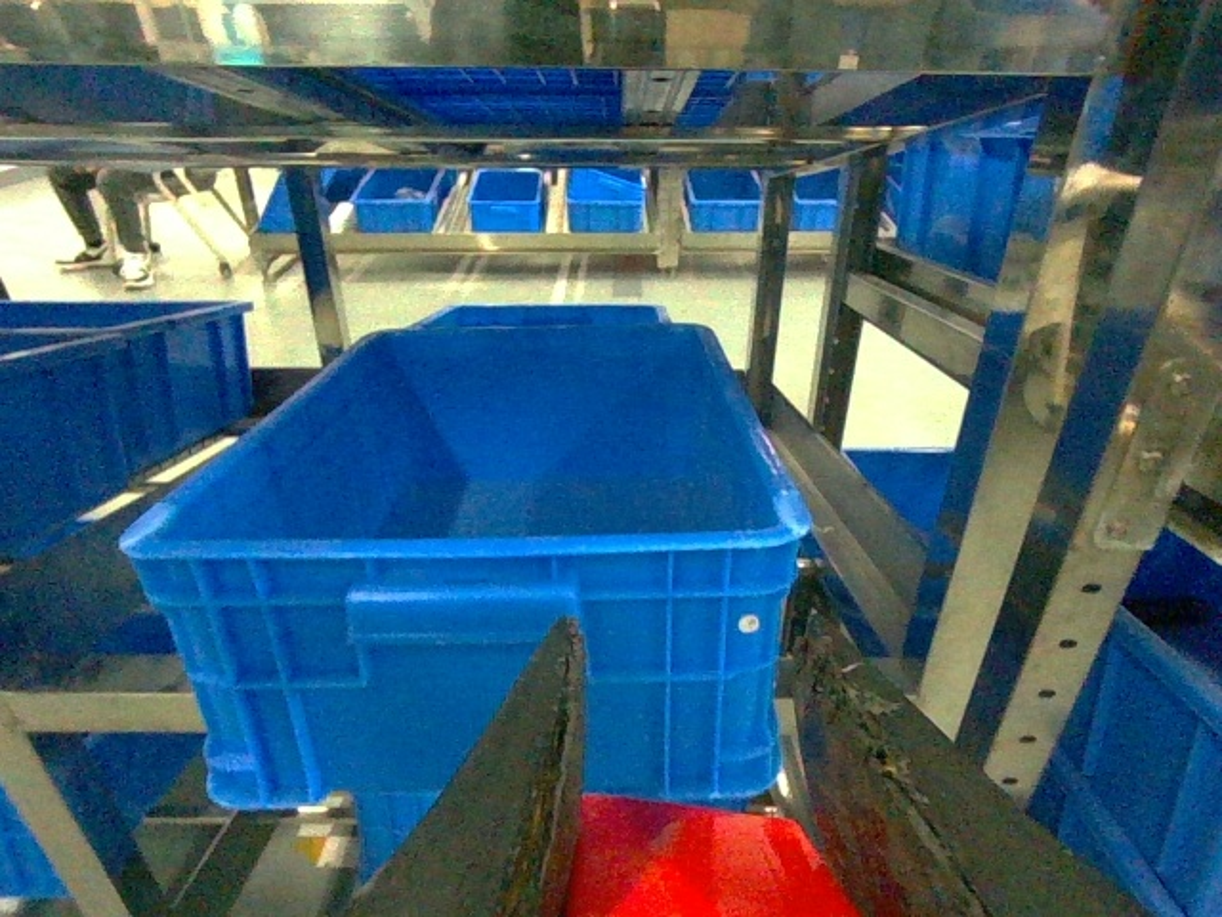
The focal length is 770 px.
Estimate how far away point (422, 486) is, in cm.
76.5
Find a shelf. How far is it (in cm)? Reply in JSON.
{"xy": [993, 518], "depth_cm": 44.6}
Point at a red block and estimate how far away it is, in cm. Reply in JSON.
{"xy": [697, 862], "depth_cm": 7.8}
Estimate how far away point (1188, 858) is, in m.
0.539
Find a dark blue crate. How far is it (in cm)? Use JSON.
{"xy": [480, 518], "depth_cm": 72.2}
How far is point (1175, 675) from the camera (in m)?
0.540
